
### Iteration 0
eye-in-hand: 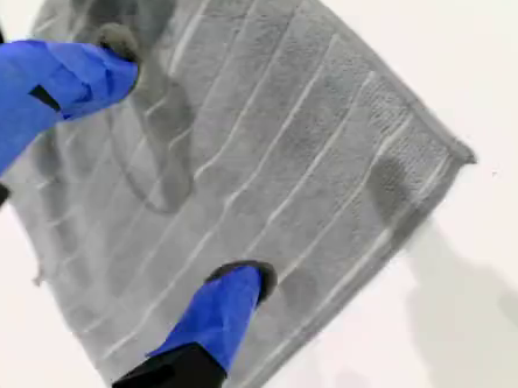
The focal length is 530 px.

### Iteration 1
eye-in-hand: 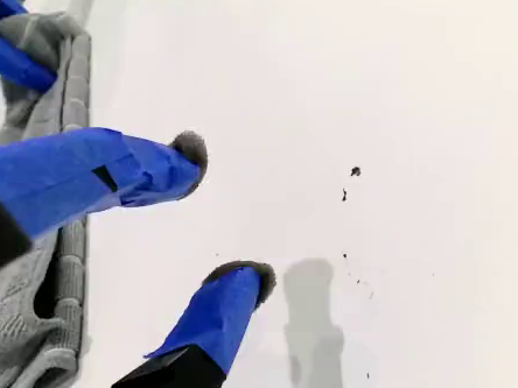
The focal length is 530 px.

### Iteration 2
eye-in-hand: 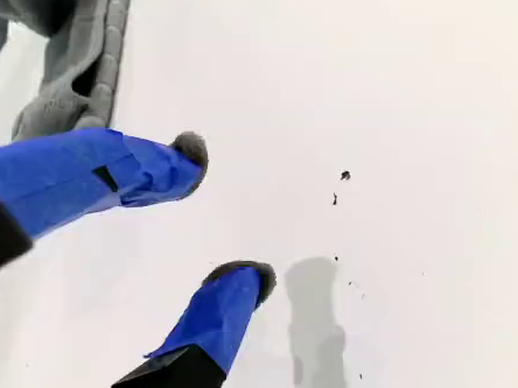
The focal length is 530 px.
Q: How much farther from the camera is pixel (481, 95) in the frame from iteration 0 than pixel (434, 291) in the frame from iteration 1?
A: 6.7 centimetres.
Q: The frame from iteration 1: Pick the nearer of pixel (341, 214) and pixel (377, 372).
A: Pixel (377, 372).
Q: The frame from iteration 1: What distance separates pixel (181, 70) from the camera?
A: Around 29.2 centimetres.
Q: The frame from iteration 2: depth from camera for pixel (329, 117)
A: Around 19.1 centimetres.
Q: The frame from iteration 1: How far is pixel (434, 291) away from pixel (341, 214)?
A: Around 4.4 centimetres.
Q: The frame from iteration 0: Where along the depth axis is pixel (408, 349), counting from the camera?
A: Around 22.5 centimetres.
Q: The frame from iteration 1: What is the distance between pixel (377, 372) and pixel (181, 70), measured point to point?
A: Around 20.5 centimetres.
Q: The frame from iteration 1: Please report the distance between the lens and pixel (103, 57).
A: Around 39.3 centimetres.
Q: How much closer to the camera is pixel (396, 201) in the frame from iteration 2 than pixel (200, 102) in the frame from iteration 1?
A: 10.9 centimetres.
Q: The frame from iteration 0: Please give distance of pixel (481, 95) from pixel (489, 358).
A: Around 10.5 centimetres.
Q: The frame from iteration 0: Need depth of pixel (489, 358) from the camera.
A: Around 20.5 centimetres.
